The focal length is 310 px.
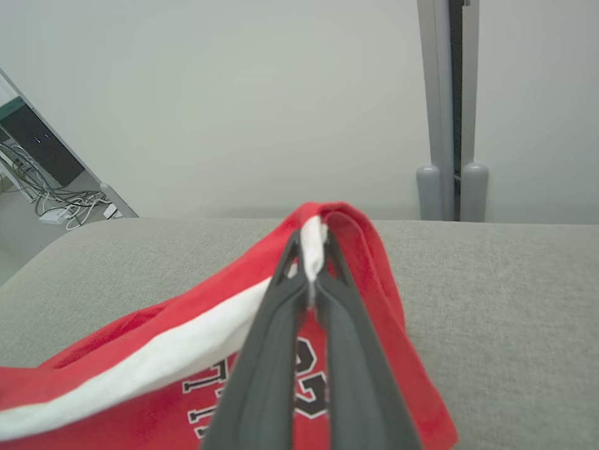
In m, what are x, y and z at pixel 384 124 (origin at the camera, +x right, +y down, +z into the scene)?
(0.137, -0.163, 0.481)

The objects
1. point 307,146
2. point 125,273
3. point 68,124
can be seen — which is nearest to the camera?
point 125,273

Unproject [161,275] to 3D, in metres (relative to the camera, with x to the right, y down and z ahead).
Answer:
(-0.148, 0.054, 0.335)

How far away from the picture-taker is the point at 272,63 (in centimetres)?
48.1

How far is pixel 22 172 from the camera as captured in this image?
166.8cm

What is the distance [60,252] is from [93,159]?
53.8cm

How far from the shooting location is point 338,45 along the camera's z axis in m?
0.424

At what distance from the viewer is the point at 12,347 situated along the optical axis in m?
0.330

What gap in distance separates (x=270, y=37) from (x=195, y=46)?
0.146 meters

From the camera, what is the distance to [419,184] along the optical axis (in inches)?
20.43

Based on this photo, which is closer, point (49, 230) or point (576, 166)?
point (576, 166)

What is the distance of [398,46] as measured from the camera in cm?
39.5

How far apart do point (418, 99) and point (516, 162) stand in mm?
181

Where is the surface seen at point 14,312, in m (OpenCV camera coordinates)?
(-0.360, 0.110, 0.389)

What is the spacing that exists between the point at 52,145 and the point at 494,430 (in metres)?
2.332

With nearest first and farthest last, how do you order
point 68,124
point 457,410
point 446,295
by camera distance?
point 457,410 → point 446,295 → point 68,124

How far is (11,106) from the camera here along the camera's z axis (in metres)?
1.594

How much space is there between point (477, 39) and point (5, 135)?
6.854 feet

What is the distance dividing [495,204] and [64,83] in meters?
0.961

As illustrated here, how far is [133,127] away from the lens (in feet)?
2.414

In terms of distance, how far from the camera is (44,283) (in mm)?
414

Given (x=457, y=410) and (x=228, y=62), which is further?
(x=228, y=62)

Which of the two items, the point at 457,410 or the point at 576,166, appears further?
the point at 576,166
